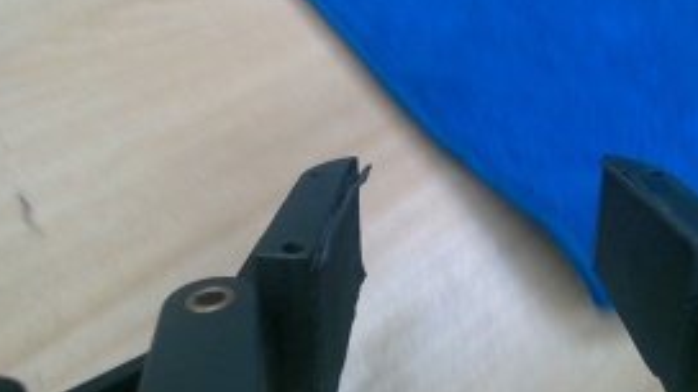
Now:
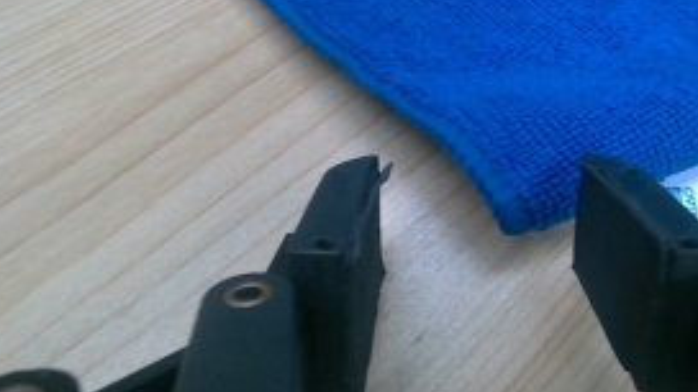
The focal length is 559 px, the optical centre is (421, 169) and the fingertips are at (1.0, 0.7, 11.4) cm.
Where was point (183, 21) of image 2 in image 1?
[328, 113]
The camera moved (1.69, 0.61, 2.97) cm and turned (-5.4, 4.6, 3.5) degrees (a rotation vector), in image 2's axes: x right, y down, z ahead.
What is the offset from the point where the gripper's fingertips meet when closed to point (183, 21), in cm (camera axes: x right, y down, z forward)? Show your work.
In image 1: (328, 113)
Lens distortion: small
Without the rotation = (328, 113) rotated by (5.4, -4.6, -3.5) degrees = (275, 65)
Shift in x = 275 - 183 = 92 px
Pixels from centre = 275 - 421 = -146 px
Depth = (focal length * move right - pixels from centre * move ahead) / shift = (559 * 1.69 - (-146) * 2.97) / 92 = (944.71 - (-433.62)) / 92 = 1378.33 / 92 = 15.0 cm
Right of the camera = (x - centre x) * depth / focal length = (183 - 421) * 15.0 / 559 = -6.4 cm
Down from the camera = (y - centre y) * depth / focal length = (21 - 169) * 15.0 / 559 = -4.0 cm
Offset = (right, down, depth) - fingertips = (-6.4, -4.0, 15.0) - (1.0, 0.7, 11.4) = (-7.4, -4.7, 3.6) cm
Would the fingertips close on that exact spot? no
